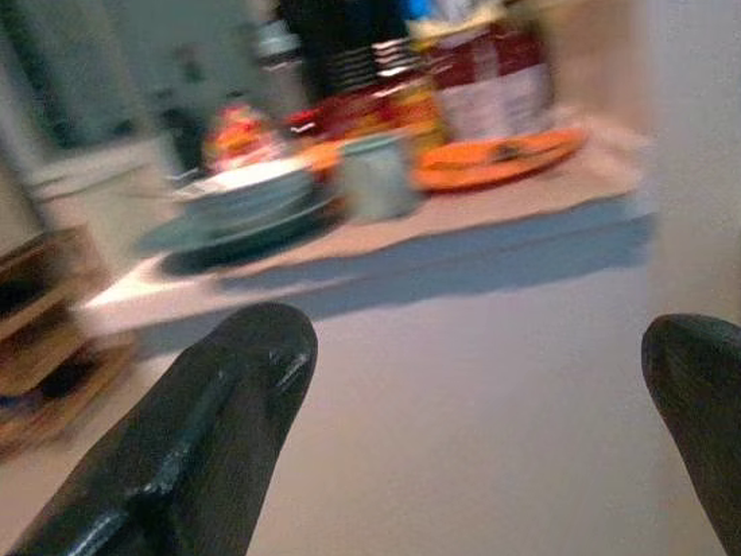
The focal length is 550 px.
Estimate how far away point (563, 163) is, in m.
0.612
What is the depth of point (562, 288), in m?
0.561
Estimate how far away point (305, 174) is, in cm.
58.9
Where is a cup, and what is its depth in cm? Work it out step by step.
Position in the image: (375, 170)
Edge pixels: (340, 185), (410, 171)
Apparent size = sqrt((410 - 340)**2 + (185 - 171)**2) = 71 px
Actual size ~ 7.5 cm
Distance = focal length * actual size / apparent size = 550 * 7.5 / 71 = 58.1 cm
